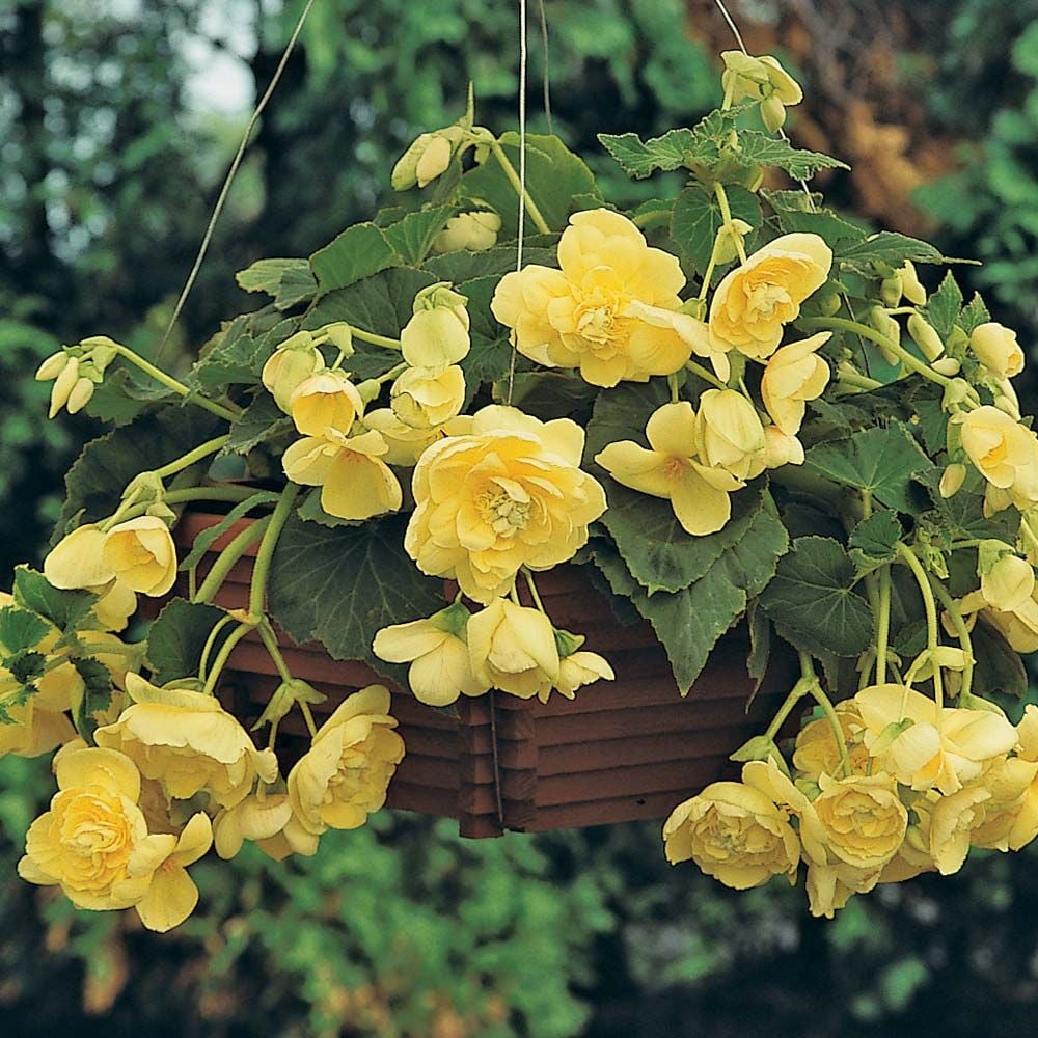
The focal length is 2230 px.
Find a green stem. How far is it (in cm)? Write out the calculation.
Pixel: (929, 620)
Edge pixels: (904, 545), (939, 726)
Apparent size = √((939 − 904)² + (726 − 545)²) = 184 px
Actual size ≈ 8.9 cm
Depth = focal length × actual size / apparent size = 2230 × 8.9 / 184 = 107.9 cm
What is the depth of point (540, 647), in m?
0.988
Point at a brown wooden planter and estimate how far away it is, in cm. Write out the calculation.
Pixel: (534, 737)
Edge pixels: (222, 683), (754, 733)
Apparent size = √((754 − 222)² + (733 − 683)²) = 534 px
Actual size ≈ 26.3 cm
Depth = focal length × actual size / apparent size = 2230 × 26.3 / 534 = 109.8 cm
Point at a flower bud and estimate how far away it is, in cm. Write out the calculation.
Pixel: (428, 395)
Edge pixels: (391, 407), (464, 384)
Apparent size = √((464 − 391)² + (407 − 384)²) = 77 px
Actual size ≈ 3.4 cm
Depth = focal length × actual size / apparent size = 2230 × 3.4 / 77 = 98.5 cm
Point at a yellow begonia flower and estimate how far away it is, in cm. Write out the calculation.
Pixel: (501, 500)
Edge pixels: (416, 561), (582, 442)
Apparent size = √((582 − 416)² + (561 − 442)²) = 204 px
Actual size ≈ 8.8 cm
Depth = focal length × actual size / apparent size = 2230 × 8.8 / 204 = 96.2 cm
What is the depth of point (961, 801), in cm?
103.5
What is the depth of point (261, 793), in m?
1.093
